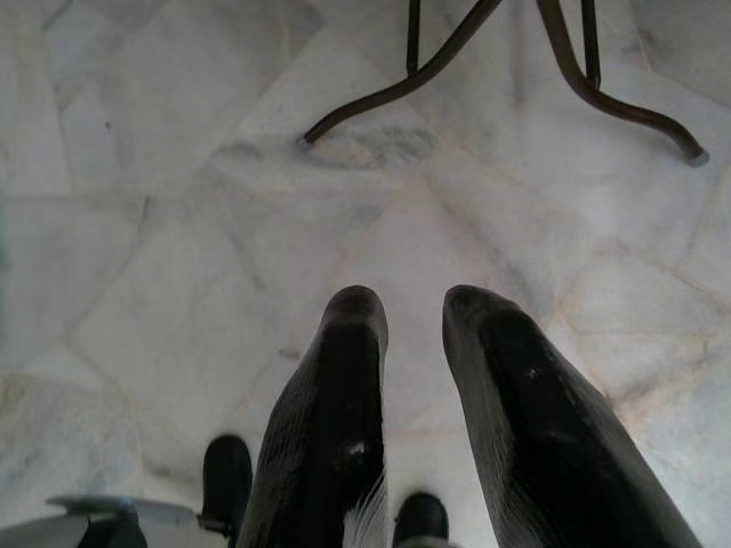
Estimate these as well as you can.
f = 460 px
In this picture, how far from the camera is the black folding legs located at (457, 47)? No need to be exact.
I'd say 58 centimeters.

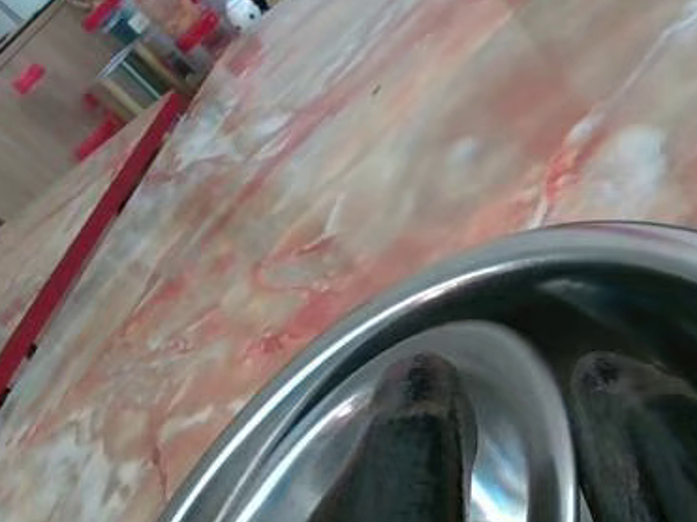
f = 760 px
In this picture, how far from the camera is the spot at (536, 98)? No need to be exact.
I'd say 29 centimeters.

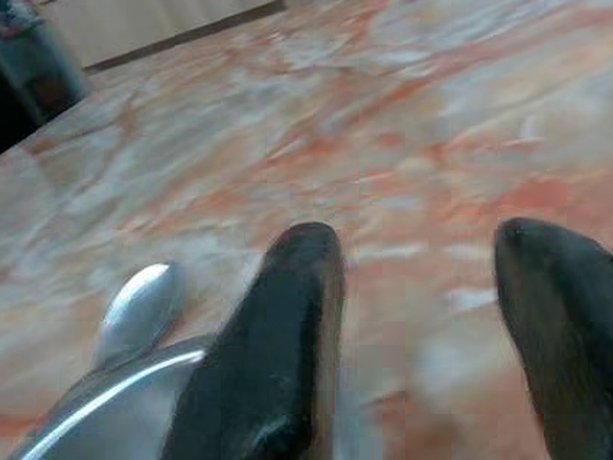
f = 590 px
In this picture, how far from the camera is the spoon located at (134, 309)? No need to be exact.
I'd say 28 centimeters.

